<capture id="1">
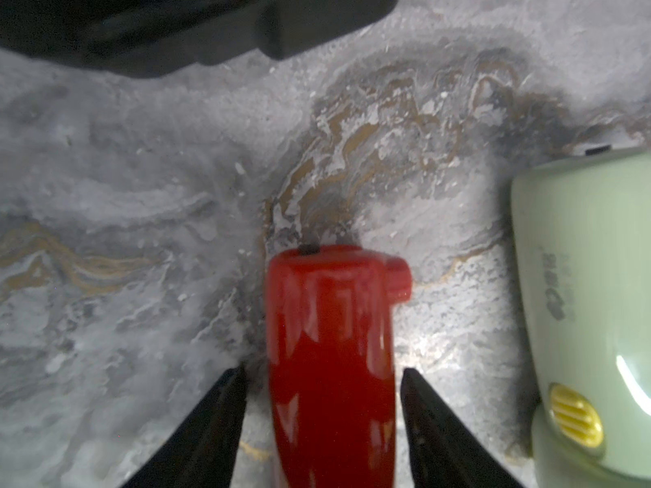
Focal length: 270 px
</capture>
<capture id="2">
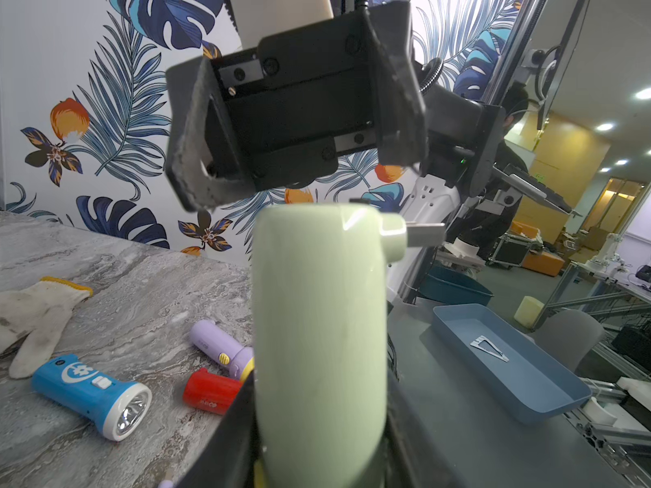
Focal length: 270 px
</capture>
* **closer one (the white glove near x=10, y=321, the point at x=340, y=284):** the point at x=340, y=284
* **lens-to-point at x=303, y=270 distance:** 6 centimetres
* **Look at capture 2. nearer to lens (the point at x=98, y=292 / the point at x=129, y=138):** the point at x=98, y=292
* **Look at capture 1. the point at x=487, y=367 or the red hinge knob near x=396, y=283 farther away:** the point at x=487, y=367
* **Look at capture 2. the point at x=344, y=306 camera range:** 6 centimetres
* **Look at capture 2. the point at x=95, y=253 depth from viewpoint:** 52 centimetres
